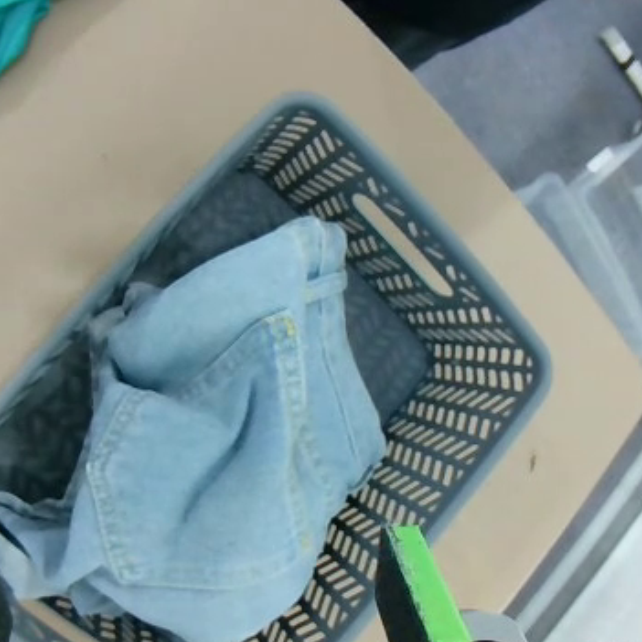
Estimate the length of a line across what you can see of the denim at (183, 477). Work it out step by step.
Physical size: about 26.4 cm
Opposite edges: (98, 611), (341, 230)
Size in the image = sqrt((341 - 98)^2 + (611 - 230)^2) = 452 px
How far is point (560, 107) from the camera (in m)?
1.48
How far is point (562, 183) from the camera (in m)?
1.37
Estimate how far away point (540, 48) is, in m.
1.43
